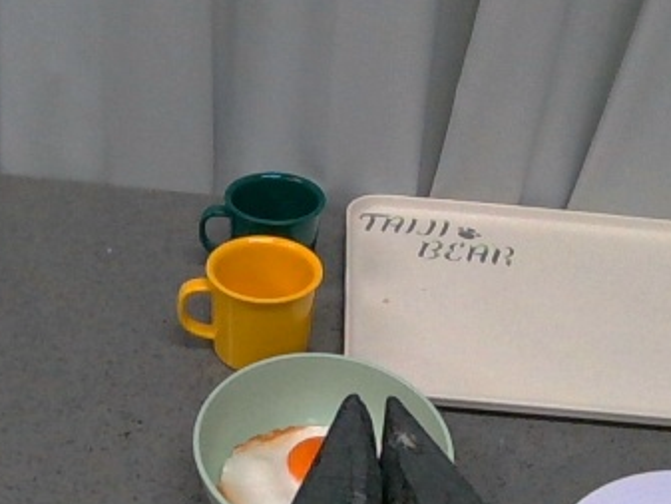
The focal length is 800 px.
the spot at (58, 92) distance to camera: 70.2 centimeters.
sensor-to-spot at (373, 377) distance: 46.2 centimeters.
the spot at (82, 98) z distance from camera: 70.4 centimeters.
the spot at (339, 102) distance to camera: 69.0 centimeters.
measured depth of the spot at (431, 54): 66.9 centimeters.
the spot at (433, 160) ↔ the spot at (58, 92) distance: 34.2 centimeters.
